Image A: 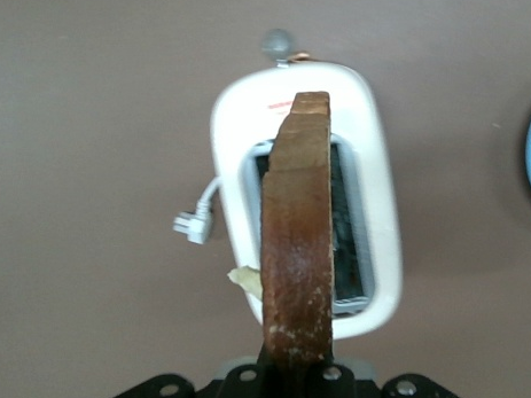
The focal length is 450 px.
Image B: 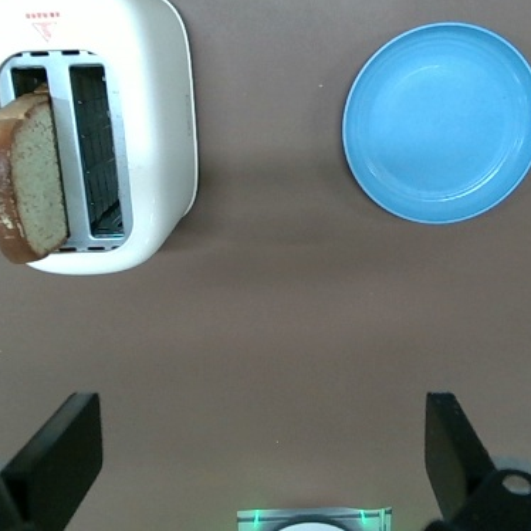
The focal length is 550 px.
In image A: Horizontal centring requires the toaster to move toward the left.
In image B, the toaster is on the left.
